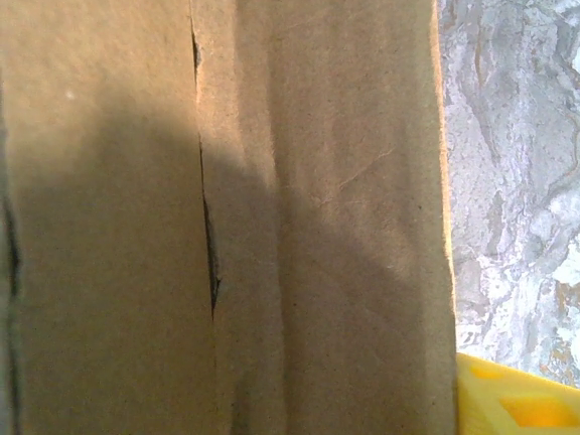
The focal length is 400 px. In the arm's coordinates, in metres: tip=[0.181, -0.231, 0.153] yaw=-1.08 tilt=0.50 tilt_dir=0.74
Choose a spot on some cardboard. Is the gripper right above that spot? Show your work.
Cardboard: at (316, 364)
Going straight down, the gripper lands at: (332, 376)
Gap right in the image ≈ -0.001 m
Gap up in the image ≈ 0.009 m
Image right, in the arm's axes = (cos(yaw), sin(yaw)) = (cos(-1.08), sin(-1.08)) = (0.471, -0.882)
Image up, in the arm's axes = (-sin(yaw), cos(yaw)) = (0.882, 0.471)
Move = gap right × image right + gap up × image up = -0.001 × (0.471, -0.882) + 0.009 × (0.882, 0.471) = (0.007, 0.005) m
New position = tip + move = (0.181, -0.231) + (0.007, 0.005) = (0.188, -0.226) m
Distance to move = √(0.007² + 0.005²) = 0.009 m
Lined up (within 0.02 m)? 0.009 < 0.02, so yes
